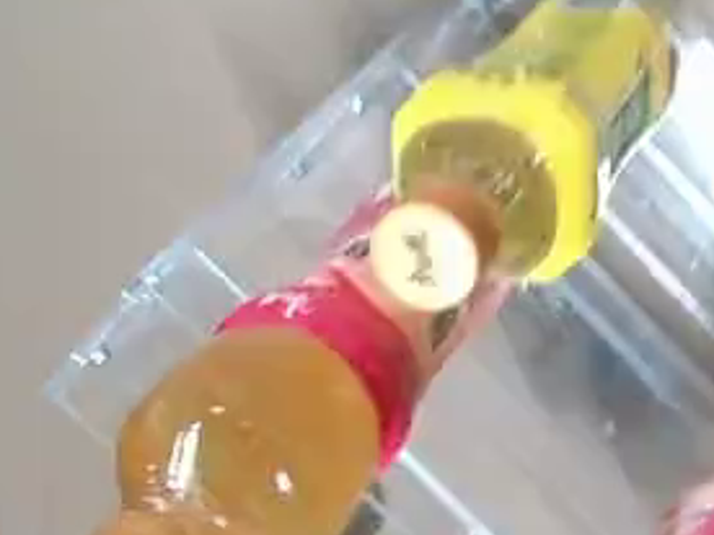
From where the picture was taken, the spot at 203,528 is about 9.6 in away.
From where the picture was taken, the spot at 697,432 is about 19.1 in away.
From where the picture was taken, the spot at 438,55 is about 17.9 in away.
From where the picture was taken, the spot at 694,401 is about 18.9 in away.
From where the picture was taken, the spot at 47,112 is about 22.7 in away.
